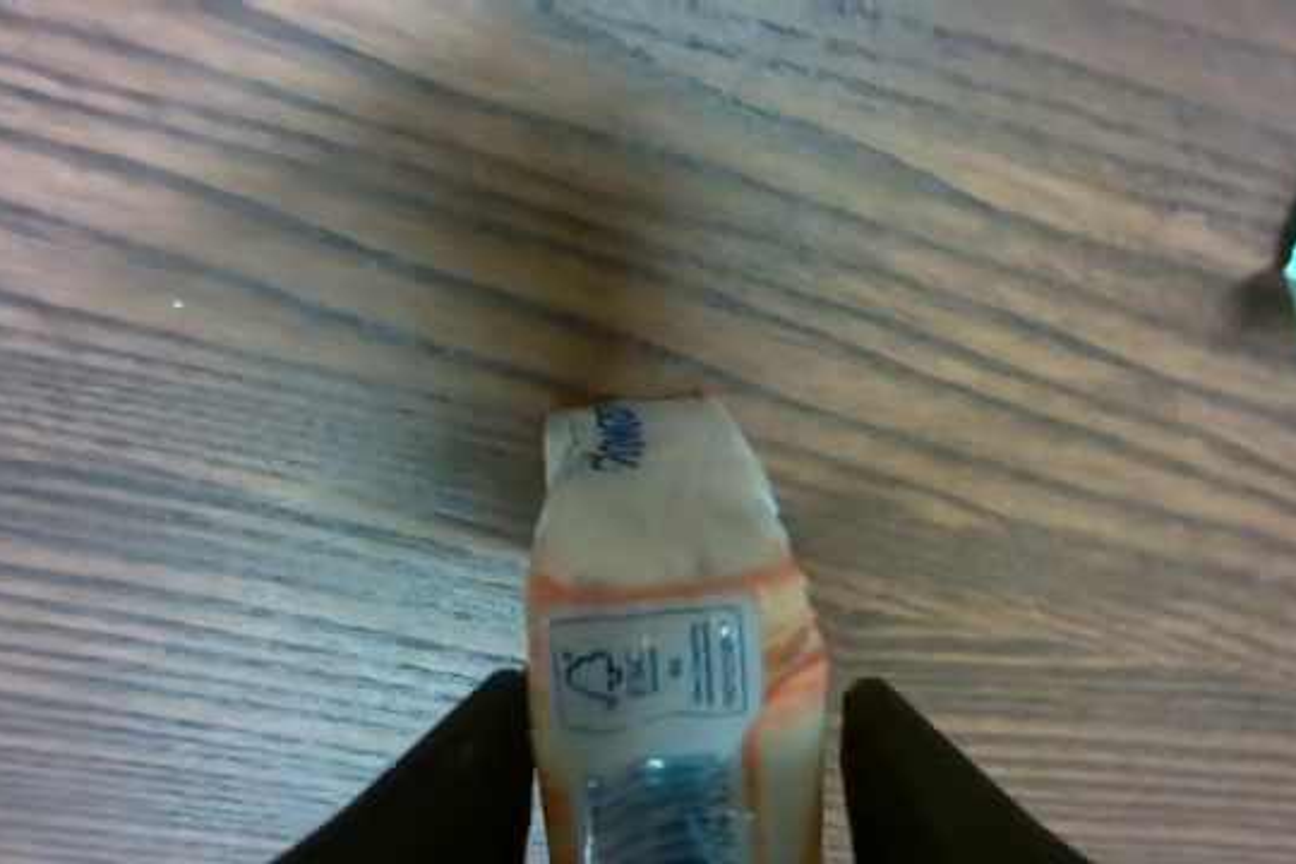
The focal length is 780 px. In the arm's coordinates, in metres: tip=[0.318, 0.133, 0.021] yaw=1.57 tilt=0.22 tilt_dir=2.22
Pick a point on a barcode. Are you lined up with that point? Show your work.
Barcode: pixel (668, 819)
Spot straight below the gripper: (695, 715)
Offset right in the image ≈ -0.007 m
Offset up in the image ≈ 0.006 m, ignoring height (the point only appears below the landing spot because of the viewpoint)
Image right, in the arm's axes = (cos(yaw), sin(yaw)) = (cos(1.57), sin(1.57)) = (0.001, 1.000)
Image up, in the arm's axes = (-sin(yaw), cos(yaw)) = (-1.000, 0.001)
Move = offset right * image right + offset up * image up = -0.007 * (0.001, 1.000) + 0.006 * (-1.000, 0.001) = (-0.006, -0.007) m
New position = tip + move = (0.318, 0.133) + (-0.006, -0.007) = (0.312, 0.126) m
Distance to move = sqrt((-0.006)^2 + (-0.007)^2) = 0.009 m
Lined up (within 0.02 m)? 0.009 < 0.02, so yes
